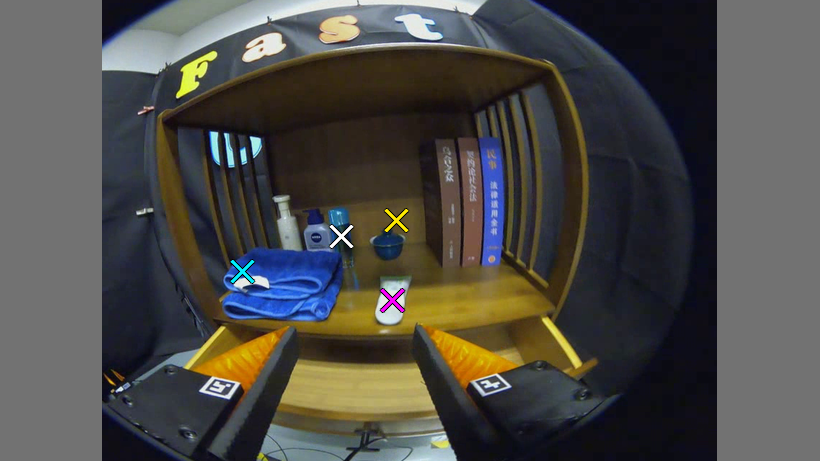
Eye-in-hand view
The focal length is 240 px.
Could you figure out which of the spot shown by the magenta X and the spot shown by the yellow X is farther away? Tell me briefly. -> Probably the spot shown by the yellow X.
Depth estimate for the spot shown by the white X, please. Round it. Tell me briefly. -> 45 centimeters, roughly.
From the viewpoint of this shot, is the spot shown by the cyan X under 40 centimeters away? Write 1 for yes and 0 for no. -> 1
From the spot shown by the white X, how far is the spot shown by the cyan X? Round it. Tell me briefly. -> I get 21 centimeters.
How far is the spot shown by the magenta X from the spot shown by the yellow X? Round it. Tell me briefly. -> I get 32 centimeters.
